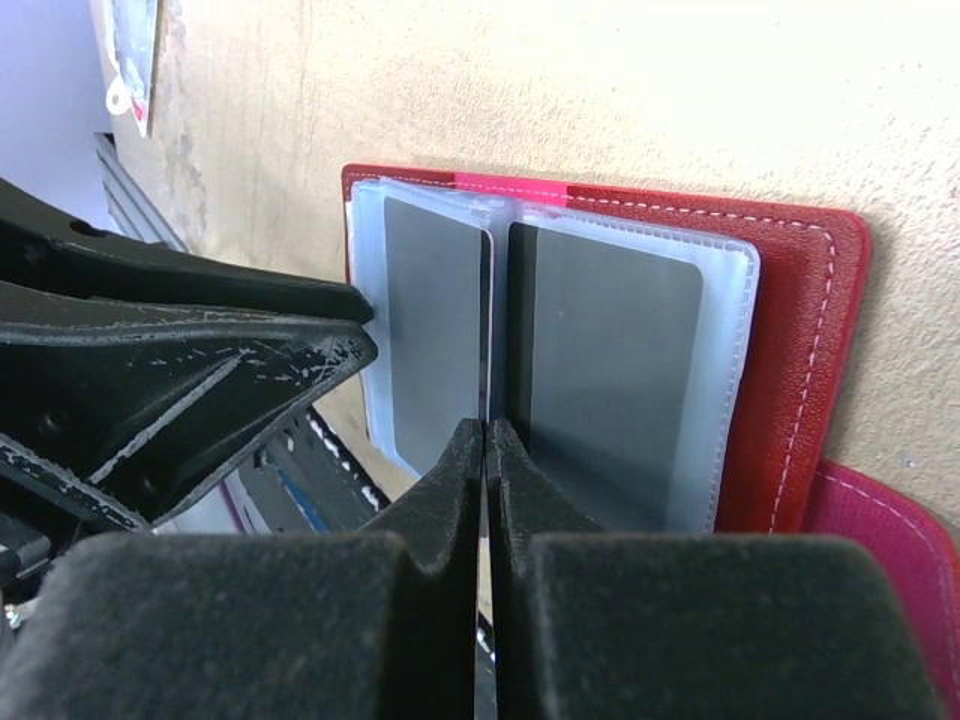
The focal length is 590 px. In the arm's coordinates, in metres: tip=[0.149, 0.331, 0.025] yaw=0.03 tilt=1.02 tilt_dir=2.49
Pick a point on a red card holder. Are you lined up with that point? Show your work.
Red card holder: pixel (815, 248)
Spot straight below the gripper: (527, 416)
Offset right in the image ≈ 0.068 m
Offset up in the image ≈ 0.051 m
Image right, in the arm's axes = (cos(yaw), sin(yaw)) = (cos(0.03), sin(0.03)) = (1.000, 0.030)
Image up, in the arm's axes = (-sin(yaw), cos(yaw)) = (-0.030, 1.000)
Move = offset right × image right + offset up × image up = 0.068 × (1.000, 0.030) + 0.051 × (-0.030, 1.000) = (0.066, 0.053) m
Goal = tip + move = (0.149, 0.331) + (0.066, 0.053) = (0.215, 0.384) m
Length of the move = √(0.066² + 0.053²) = 0.085 m
Lined up (within 0.02 m)? 0.085 ≥ 0.02, so no
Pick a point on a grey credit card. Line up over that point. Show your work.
Grey credit card: pixel (602, 314)
Spot straight below the gripper: (527, 416)
Offset right in the image ≈ 0.033 m
Offset up in the image ≈ 0.035 m
Image right, in the arm's axes = (cos(yaw), sin(yaw)) = (cos(0.03), sin(0.03)) = (1.000, 0.030)
Image up, in the arm's axes = (-sin(yaw), cos(yaw)) = (-0.030, 1.000)
Move = offset right × image right + offset up × image up = 0.033 × (1.000, 0.030) + 0.035 × (-0.030, 1.000) = (0.032, 0.036) m
Goal = tip + move = (0.149, 0.331) + (0.032, 0.036) = (0.181, 0.367) m
Length of the move = √(0.032² + 0.036²) = 0.048 m
Already lined up (within 0.02 m)? 0.048 ≥ 0.02, so no
